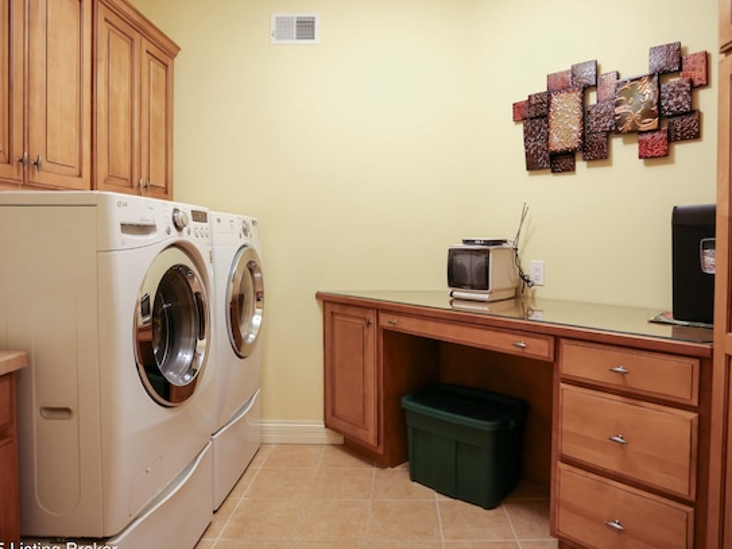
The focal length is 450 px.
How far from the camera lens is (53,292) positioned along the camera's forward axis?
50.4 inches

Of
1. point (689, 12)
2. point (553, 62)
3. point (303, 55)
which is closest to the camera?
point (689, 12)

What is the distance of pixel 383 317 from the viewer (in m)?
2.26

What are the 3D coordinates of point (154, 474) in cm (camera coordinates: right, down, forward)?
(-66, 63, 147)

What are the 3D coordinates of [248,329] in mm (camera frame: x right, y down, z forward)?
(-617, 291, 2436)

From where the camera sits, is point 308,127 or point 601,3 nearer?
point 601,3

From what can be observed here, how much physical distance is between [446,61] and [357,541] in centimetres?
243

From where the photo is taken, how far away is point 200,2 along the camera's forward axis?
262cm

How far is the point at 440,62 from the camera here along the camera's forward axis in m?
2.55

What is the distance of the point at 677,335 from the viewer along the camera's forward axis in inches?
53.8

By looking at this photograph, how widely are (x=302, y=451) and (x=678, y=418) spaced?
1.94m

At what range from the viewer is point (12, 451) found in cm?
125

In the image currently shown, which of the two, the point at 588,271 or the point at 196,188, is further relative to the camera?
the point at 196,188

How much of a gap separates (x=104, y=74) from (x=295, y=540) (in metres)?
2.14

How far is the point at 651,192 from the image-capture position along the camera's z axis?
74.3 inches

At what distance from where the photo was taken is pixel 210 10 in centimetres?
262

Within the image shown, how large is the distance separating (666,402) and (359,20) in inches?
94.9

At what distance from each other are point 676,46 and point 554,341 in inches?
51.5

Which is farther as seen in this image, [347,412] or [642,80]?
[347,412]

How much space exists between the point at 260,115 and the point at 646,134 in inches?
79.0

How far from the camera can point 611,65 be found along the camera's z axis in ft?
6.48

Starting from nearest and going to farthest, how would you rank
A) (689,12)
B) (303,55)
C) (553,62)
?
(689,12) → (553,62) → (303,55)

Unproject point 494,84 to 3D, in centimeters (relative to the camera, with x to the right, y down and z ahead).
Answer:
(70, -104, 243)
